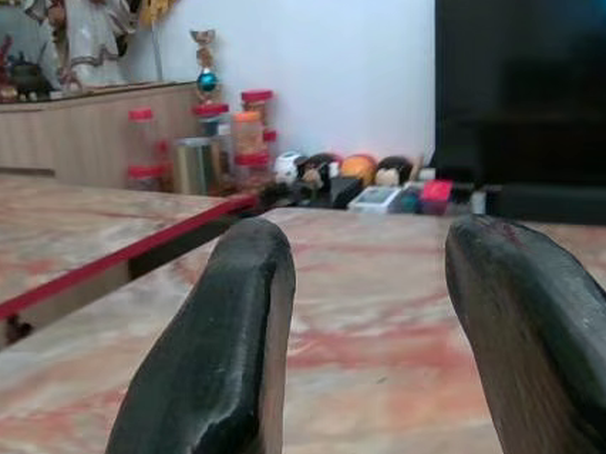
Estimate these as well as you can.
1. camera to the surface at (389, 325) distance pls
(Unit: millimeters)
The camera is 526 millimeters from the surface at (389, 325).
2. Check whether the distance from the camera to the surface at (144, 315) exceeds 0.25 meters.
yes
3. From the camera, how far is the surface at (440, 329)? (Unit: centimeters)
Looks like 51.4 centimeters.
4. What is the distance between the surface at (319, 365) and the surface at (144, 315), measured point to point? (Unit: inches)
approx 8.4 inches
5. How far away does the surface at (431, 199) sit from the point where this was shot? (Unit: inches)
Depth: 51.4 inches.
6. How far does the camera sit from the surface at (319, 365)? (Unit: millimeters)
The camera is 472 millimeters from the surface at (319, 365).
